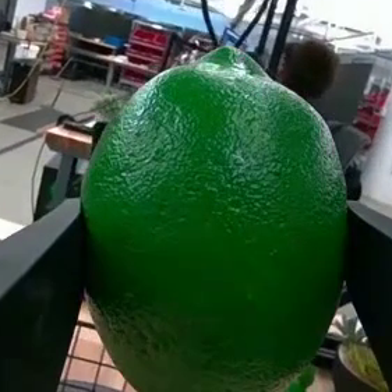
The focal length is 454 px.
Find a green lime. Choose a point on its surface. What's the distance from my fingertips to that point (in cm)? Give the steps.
Where the fingertips would meet: at (223, 223), depth ≈ 11.0 cm
Green lime: at (212, 225), depth ≈ 8.3 cm
Ahead = object depth − fingertip depth = 8.3 − 11.0 = -2.7 cm
Right of the fingertips ≈ -0.4 cm
Down from the fingertips ≈ -0.4 cm
Straight-line distance = √(ahead² + right² + down²) = √((-2.7)² + (-0.4)² + (-0.4)²) = 2.8 cm
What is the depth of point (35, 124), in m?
5.020
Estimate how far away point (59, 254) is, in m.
0.081
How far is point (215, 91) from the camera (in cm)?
9.2
